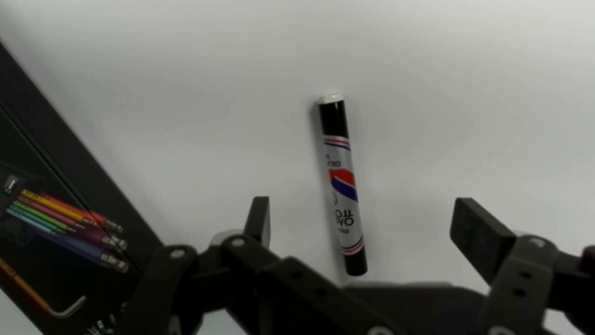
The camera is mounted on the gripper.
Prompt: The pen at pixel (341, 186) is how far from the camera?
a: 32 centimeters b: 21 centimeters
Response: b

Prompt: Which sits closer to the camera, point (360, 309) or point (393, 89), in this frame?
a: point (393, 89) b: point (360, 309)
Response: b

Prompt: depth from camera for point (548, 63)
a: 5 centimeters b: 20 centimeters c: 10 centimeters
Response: b

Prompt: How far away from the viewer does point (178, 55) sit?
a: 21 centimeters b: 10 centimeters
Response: a

